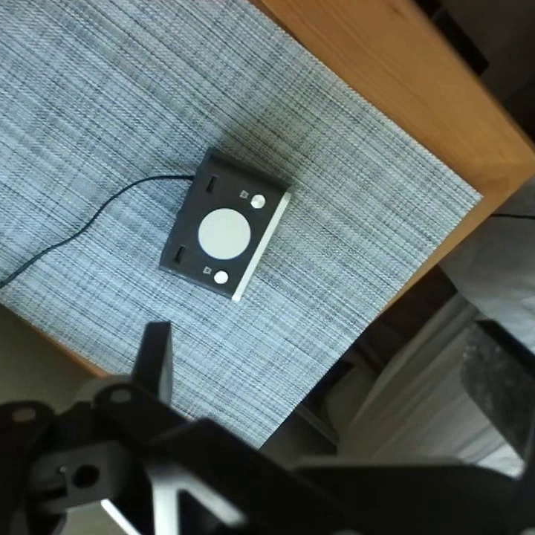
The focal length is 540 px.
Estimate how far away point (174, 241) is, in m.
0.418
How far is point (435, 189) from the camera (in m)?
0.467
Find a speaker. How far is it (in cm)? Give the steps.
Pixel: (225, 230)
Opposite edges: (197, 284), (251, 167)
Size in the image = sqrt((251 - 197)^2 + (284 - 167)^2) = 129 px
True size ≈ 9.9 cm
Depth = focal length * true size / size in the image = 540 * 9.9 / 129 = 41.4 cm
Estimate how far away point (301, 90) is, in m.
0.443
